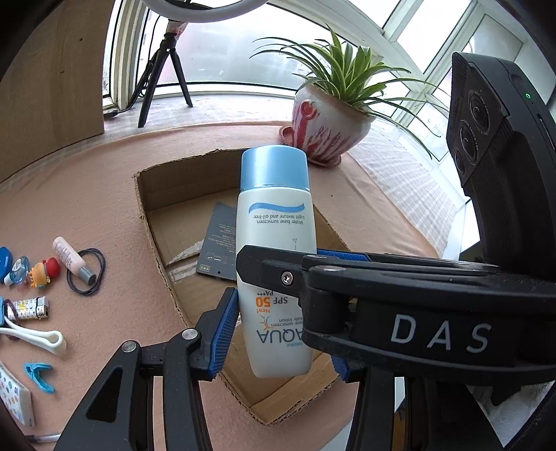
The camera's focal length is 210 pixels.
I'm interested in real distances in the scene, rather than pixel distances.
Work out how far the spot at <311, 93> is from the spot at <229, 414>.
0.452 metres
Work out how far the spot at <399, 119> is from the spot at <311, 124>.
1.332 metres
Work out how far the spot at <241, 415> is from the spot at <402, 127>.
0.411 metres
